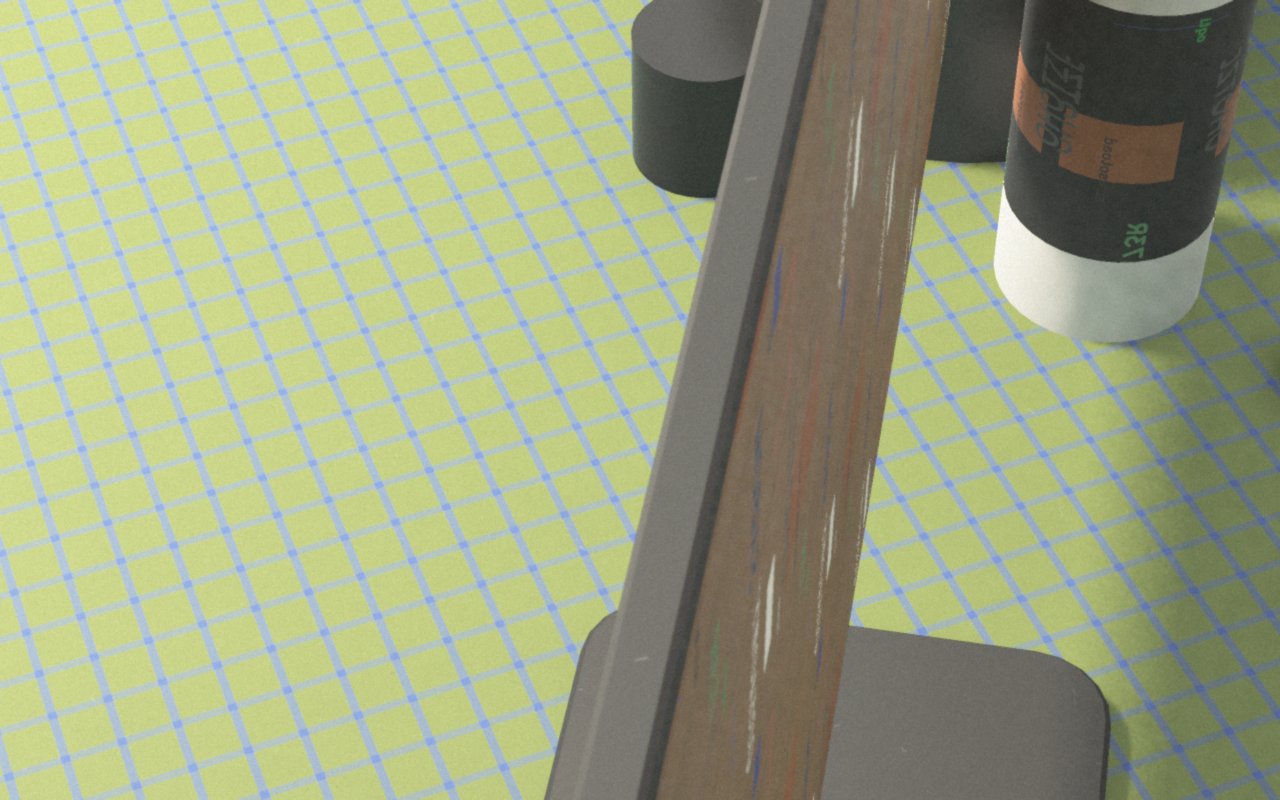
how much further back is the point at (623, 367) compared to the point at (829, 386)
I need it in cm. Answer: 45.7
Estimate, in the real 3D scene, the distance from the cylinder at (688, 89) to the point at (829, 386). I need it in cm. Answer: 49.2
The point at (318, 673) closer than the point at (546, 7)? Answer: Yes.
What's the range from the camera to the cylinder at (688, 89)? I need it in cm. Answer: 100.4
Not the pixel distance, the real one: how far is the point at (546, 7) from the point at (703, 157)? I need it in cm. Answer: 13.2
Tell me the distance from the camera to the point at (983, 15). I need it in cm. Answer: 99.9
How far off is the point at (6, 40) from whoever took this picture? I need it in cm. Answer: 110.9
